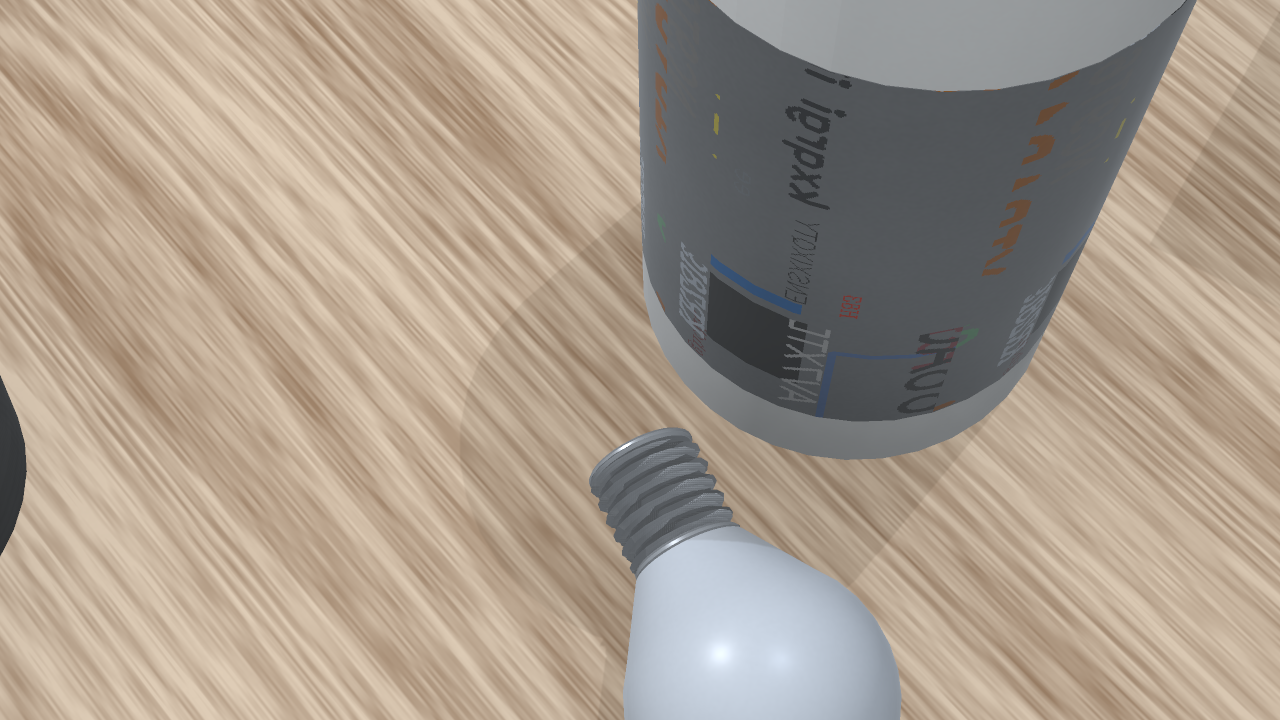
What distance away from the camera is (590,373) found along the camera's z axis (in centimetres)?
27.1

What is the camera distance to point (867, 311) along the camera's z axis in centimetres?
22.0

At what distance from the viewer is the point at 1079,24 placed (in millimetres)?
168

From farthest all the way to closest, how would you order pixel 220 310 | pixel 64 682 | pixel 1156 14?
pixel 220 310, pixel 64 682, pixel 1156 14

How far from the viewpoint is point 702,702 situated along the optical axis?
0.213 meters

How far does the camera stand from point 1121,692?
0.814ft

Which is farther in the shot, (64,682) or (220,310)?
(220,310)

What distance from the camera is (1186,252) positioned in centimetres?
28.0

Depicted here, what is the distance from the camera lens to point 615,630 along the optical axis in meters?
0.253

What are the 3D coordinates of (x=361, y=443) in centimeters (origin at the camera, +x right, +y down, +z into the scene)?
(-4.4, 1.3, 26.6)

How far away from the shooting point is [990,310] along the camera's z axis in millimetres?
225

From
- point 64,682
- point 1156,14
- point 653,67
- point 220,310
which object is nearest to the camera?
point 1156,14

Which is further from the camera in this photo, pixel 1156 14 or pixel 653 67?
pixel 653 67

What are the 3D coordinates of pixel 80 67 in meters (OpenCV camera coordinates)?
(-0.098, -0.051, 0.298)

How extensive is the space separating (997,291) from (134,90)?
15.9 cm

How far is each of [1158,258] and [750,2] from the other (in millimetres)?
130

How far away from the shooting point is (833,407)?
247mm

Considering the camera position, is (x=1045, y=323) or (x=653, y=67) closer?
(x=653, y=67)

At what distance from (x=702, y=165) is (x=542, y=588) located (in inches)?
3.07

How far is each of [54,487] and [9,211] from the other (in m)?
0.052

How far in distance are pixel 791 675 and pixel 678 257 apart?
0.061 m

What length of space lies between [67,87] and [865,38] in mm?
177

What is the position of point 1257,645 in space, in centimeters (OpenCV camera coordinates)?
(9.1, 4.2, 25.1)
